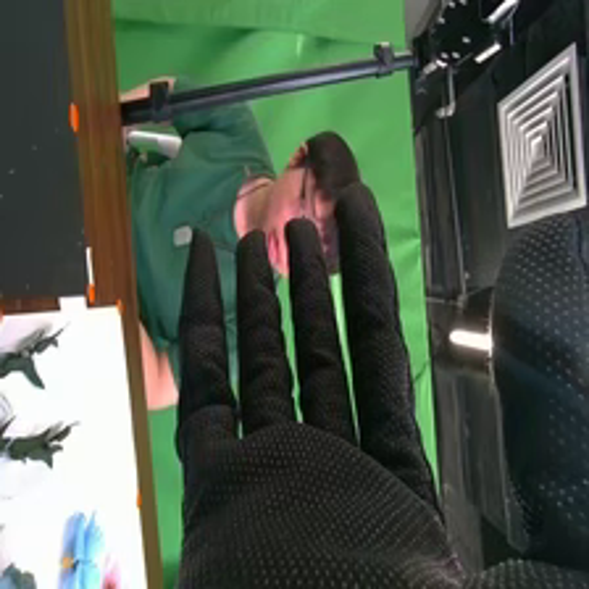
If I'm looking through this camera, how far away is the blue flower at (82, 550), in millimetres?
266mm
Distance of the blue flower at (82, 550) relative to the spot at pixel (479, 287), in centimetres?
266.5cm
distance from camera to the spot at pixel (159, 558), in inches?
18.0in
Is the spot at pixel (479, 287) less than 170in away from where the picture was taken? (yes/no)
yes
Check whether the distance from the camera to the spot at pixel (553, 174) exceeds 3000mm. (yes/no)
no
